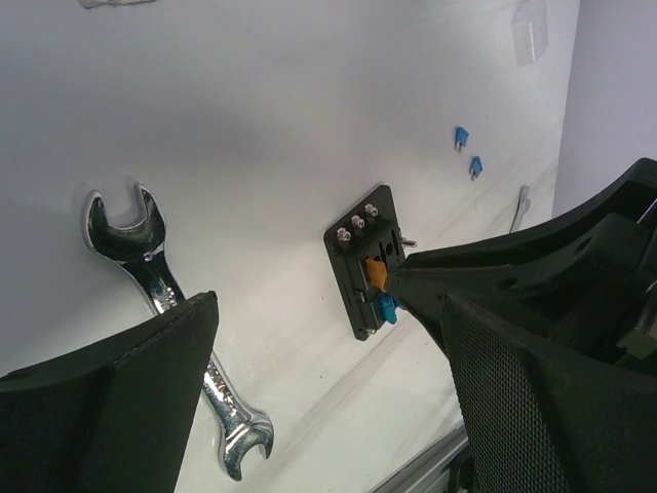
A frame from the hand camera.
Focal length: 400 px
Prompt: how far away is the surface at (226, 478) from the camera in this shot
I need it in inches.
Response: Approximately 7.8 in

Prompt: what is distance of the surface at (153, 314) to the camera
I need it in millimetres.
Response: Approximately 161 mm

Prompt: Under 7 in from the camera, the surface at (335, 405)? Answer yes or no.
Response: No

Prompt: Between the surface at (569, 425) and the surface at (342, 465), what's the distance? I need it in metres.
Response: Approximately 0.245 m

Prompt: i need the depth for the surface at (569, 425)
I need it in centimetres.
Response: Approximately 6.9 cm

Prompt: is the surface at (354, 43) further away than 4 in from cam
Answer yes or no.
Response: Yes

